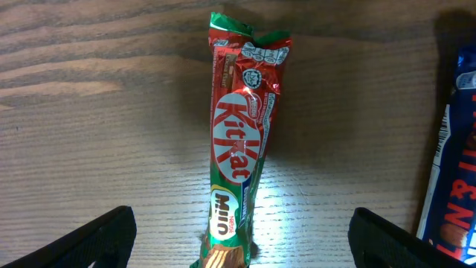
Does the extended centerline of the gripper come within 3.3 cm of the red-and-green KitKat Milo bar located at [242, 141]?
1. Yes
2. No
1
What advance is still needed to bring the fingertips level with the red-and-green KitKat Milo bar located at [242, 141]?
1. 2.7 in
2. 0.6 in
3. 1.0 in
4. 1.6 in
3
